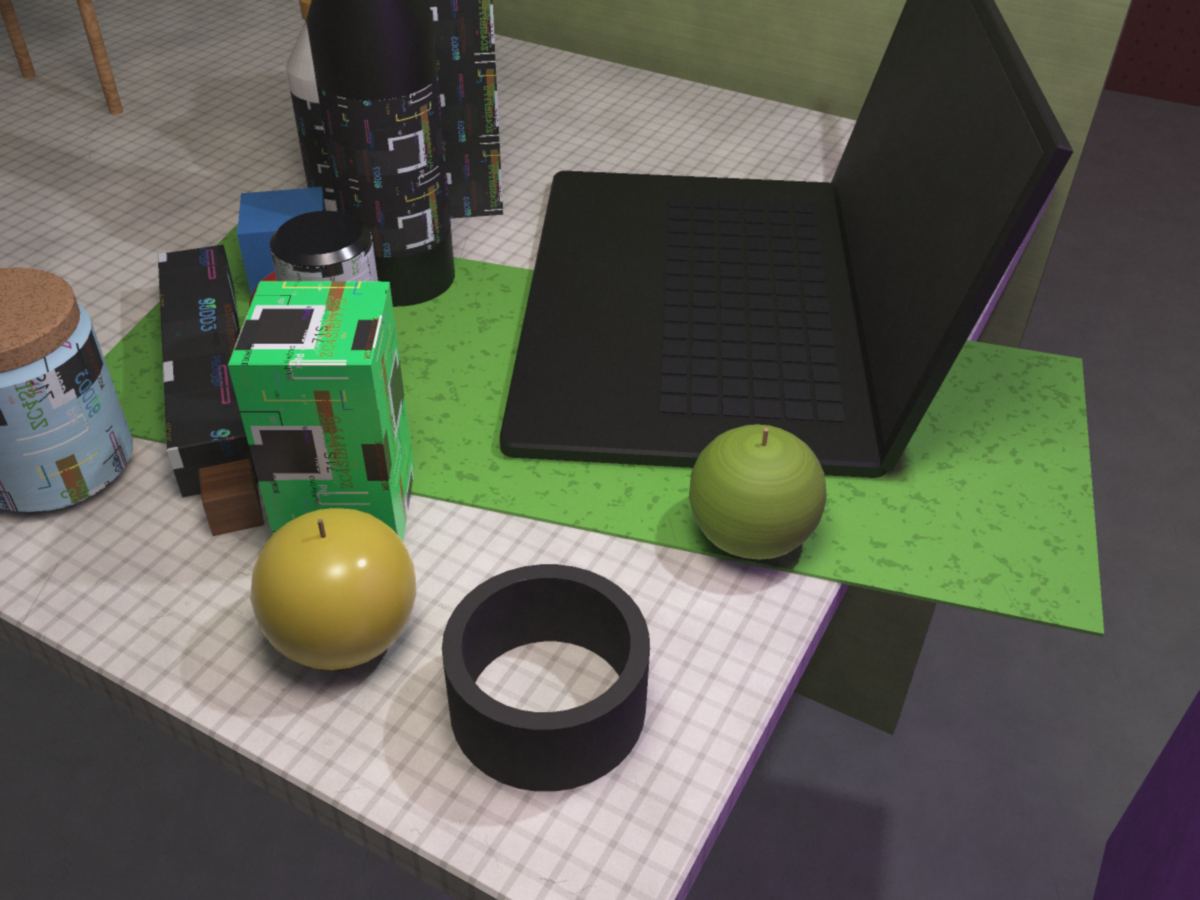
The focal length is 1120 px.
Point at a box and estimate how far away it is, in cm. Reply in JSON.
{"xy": [199, 363], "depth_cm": 66.6}
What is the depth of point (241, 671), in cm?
54.8
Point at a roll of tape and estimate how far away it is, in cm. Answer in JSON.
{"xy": [537, 618], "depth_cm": 55.1}
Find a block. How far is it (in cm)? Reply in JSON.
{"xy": [230, 497], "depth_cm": 60.1}
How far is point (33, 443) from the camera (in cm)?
58.7
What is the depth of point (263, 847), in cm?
139.8
